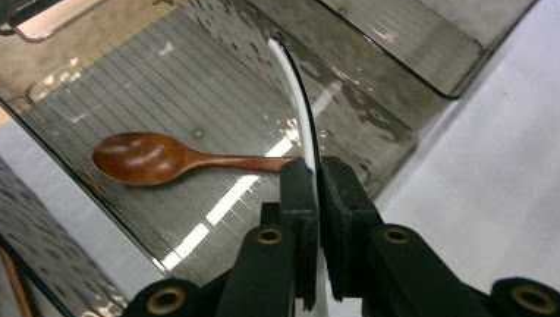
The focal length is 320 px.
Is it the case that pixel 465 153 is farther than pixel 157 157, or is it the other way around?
pixel 465 153

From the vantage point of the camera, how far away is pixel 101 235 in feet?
0.750

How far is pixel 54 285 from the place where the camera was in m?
0.154

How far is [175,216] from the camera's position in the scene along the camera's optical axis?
23.6cm

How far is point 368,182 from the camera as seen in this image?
258mm

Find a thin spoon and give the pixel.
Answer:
[299, 97]

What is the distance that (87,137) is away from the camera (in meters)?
0.251

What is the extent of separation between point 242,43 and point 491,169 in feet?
0.812

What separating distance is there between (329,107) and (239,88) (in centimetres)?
7.9

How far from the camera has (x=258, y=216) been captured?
0.789 ft

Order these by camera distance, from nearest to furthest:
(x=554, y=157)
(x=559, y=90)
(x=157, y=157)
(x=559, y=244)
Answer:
(x=157, y=157) → (x=559, y=244) → (x=554, y=157) → (x=559, y=90)

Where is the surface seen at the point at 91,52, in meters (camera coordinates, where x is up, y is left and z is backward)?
(0.090, 0.160, -0.273)

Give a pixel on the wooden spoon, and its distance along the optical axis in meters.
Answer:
(159, 159), 0.230 meters

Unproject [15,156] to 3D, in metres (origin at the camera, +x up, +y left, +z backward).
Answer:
(0.002, 0.199, -0.242)

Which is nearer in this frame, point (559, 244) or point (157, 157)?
point (157, 157)

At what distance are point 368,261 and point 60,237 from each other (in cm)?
22.5

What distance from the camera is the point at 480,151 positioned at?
27.7cm

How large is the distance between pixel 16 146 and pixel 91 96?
0.212 feet

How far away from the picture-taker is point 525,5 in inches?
10.38
